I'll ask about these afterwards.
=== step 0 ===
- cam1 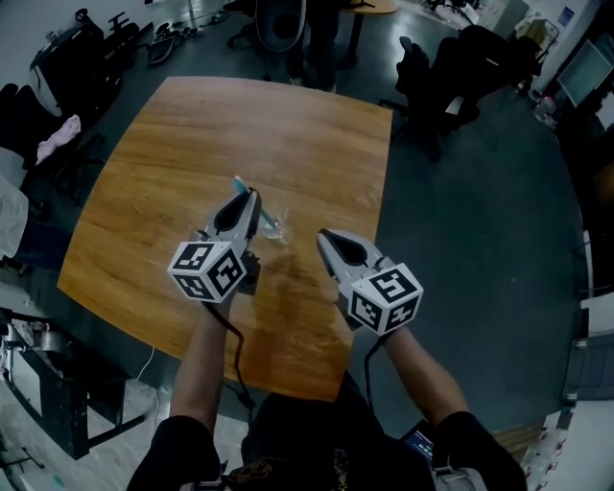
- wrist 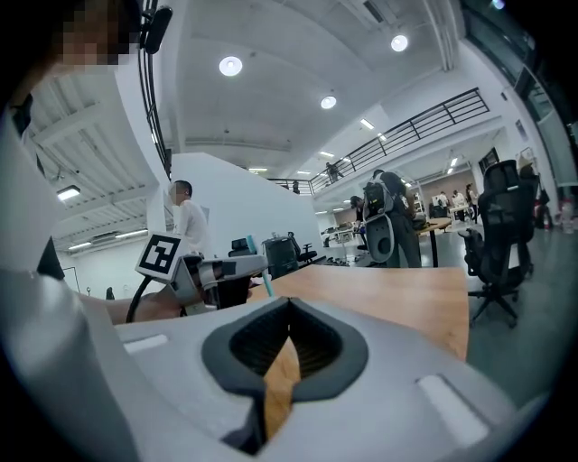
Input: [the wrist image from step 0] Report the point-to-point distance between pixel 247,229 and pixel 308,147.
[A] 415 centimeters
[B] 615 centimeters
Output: B
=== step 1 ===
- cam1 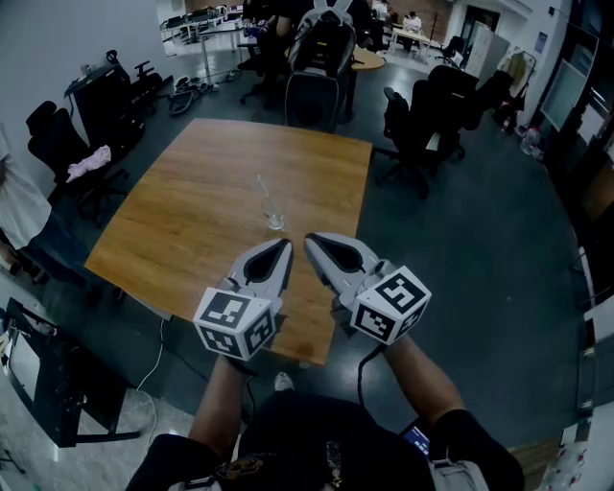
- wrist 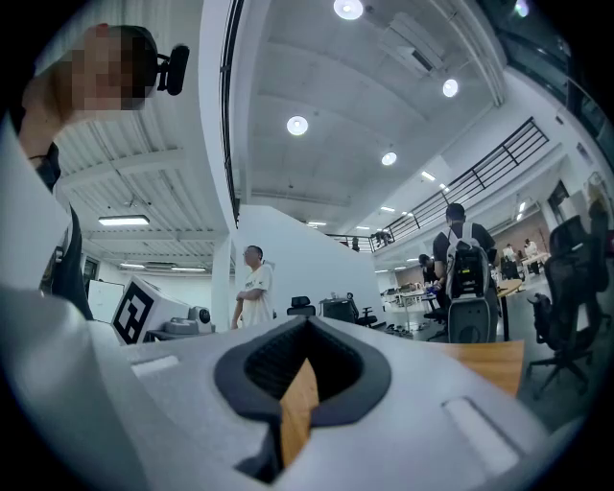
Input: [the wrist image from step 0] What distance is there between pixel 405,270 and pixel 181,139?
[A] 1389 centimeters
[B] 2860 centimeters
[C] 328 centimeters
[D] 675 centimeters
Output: D
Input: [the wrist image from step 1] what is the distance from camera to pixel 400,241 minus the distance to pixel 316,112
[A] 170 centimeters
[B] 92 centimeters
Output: A
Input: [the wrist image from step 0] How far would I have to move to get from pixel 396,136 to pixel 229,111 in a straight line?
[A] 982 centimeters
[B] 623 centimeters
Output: B
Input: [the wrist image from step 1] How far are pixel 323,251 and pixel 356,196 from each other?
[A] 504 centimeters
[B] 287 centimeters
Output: A
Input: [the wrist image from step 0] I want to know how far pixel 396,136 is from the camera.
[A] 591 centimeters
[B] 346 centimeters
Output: B
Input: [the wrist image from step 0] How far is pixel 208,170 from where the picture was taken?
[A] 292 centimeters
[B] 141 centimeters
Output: A
